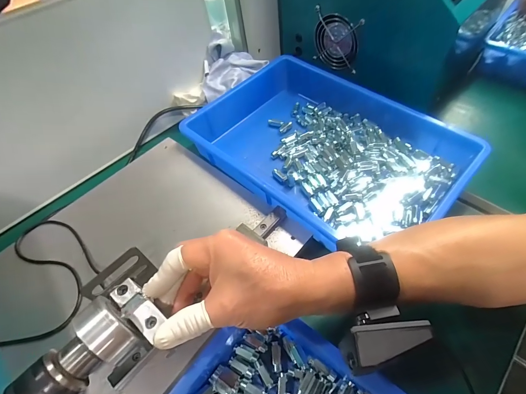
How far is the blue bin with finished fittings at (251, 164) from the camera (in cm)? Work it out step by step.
Edges: (205, 105), (447, 211)
Physical size ≈ 39.6 cm
Size in pixels = sqrt((447 - 205)^2 + (211 - 105)^2) = 264 px
Focal length ≈ 300 px
Distance from the camera = focal length * physical size / size in pixels = 300 * 39.6 / 264 = 45.0 cm
